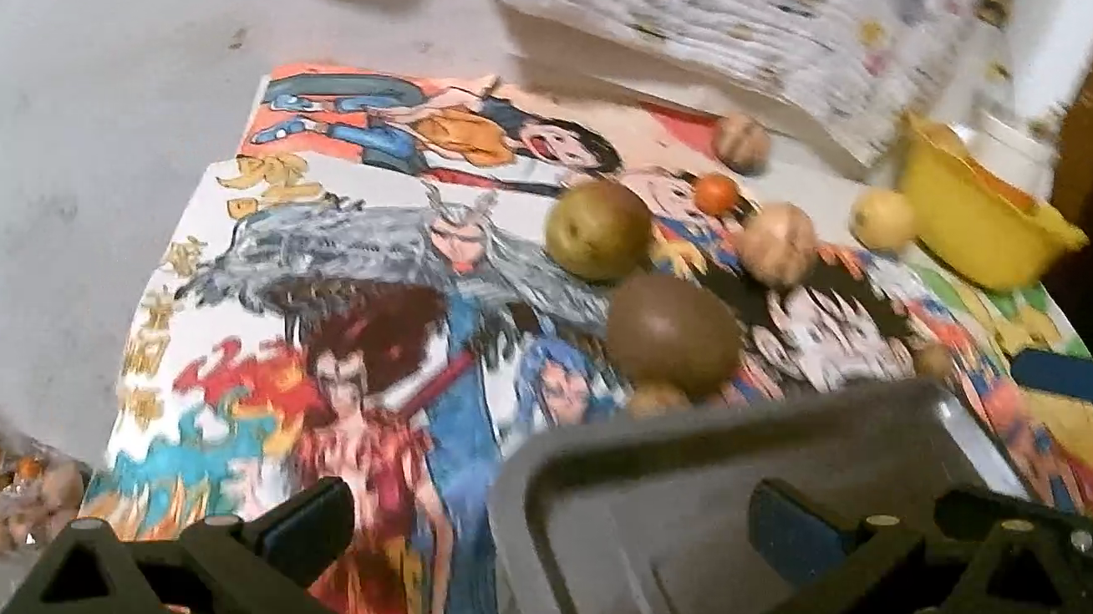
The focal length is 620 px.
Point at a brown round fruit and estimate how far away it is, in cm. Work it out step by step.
Position in the image: (676, 335)
Endpoints: (607, 317), (740, 352)
Span in the image = sqrt((740 - 607)**2 + (352 - 317)**2) = 138 px
True span ~ 6.3 cm
Depth = focal length * true span / span in the image = 620 * 6.3 / 138 = 28.3 cm
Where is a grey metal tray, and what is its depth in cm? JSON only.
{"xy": [680, 489], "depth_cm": 23.1}
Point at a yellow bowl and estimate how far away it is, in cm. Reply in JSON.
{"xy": [981, 235], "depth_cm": 45.3}
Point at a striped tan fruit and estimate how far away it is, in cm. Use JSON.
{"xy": [778, 246], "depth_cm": 35.6}
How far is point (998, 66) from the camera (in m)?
0.472
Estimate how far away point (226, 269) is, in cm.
24.5
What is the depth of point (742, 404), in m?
0.256
